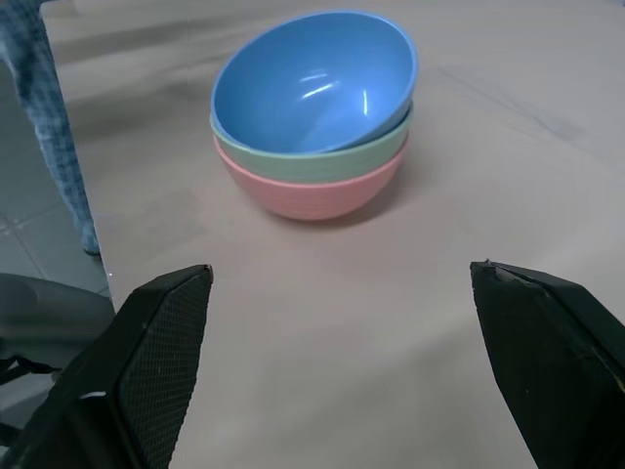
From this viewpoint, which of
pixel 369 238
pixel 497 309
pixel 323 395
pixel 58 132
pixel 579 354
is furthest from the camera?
pixel 58 132

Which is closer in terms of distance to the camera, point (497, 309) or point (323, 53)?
point (497, 309)

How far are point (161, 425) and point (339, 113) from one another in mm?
259

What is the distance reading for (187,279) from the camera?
85 millimetres

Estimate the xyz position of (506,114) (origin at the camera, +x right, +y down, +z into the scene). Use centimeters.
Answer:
(19.4, -11.6, 36.9)

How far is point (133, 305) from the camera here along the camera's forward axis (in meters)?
0.071

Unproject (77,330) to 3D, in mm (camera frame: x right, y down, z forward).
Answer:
(-269, 113, 443)

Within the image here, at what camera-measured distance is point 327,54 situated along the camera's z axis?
0.285 m

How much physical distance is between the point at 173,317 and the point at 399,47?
235mm

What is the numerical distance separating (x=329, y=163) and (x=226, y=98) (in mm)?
103

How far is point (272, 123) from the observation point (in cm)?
28.6

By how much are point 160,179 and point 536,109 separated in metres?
0.364

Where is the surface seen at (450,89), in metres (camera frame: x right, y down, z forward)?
(0.152, -0.153, 0.400)

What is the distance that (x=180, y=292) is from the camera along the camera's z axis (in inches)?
3.15

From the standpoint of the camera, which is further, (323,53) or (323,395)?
(323,53)

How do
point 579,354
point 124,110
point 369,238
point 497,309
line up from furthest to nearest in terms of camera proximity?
point 124,110 > point 369,238 > point 497,309 > point 579,354

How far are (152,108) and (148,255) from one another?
7.82 inches

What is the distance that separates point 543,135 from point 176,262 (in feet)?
1.105

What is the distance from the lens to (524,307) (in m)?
0.075

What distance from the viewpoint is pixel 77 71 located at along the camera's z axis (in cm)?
45.7

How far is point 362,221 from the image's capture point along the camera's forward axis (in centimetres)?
28.2

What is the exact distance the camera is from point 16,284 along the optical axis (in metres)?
0.419
